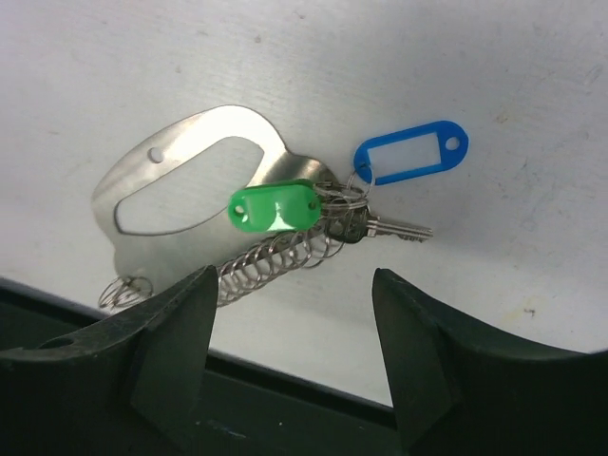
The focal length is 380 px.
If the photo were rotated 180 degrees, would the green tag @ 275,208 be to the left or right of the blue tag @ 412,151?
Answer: right
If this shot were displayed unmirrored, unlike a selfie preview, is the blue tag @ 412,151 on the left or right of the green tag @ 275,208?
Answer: right
